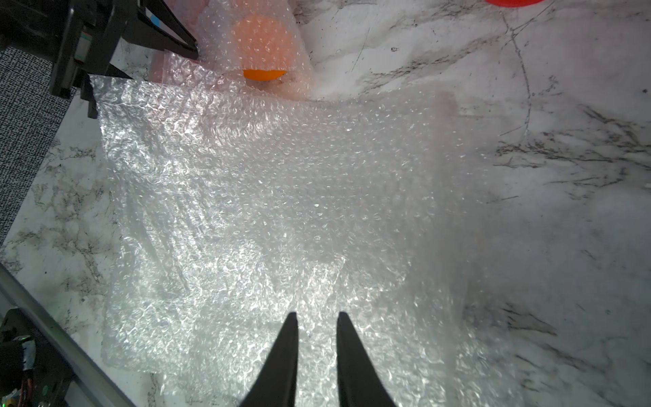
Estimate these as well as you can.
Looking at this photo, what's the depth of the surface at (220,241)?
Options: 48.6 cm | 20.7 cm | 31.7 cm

20.7 cm

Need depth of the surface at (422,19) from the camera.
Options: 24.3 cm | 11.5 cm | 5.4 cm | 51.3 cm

24.3 cm

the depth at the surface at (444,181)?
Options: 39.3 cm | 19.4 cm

19.4 cm

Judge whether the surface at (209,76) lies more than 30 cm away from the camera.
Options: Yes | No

No

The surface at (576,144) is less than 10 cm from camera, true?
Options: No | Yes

No

